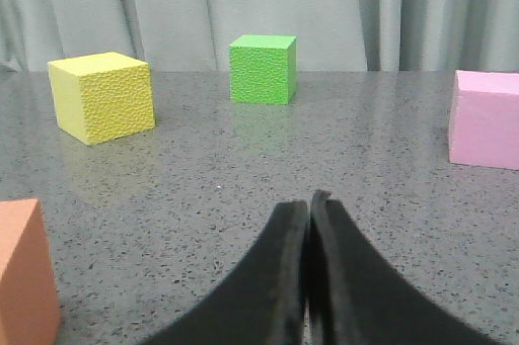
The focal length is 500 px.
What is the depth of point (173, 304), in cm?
23.4
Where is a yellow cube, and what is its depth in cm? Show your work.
Position in the image: (101, 95)
Opposite edges: (54, 106), (152, 90)
Size in the image = √((152 − 54)² + (106 − 90)²) = 99 px
Actual size ≈ 8.5 cm
Depth = focal length × actual size ÷ size in the image = 500 × 8.5 ÷ 99 = 42.9 cm
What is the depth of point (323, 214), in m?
0.111
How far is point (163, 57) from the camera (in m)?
0.631
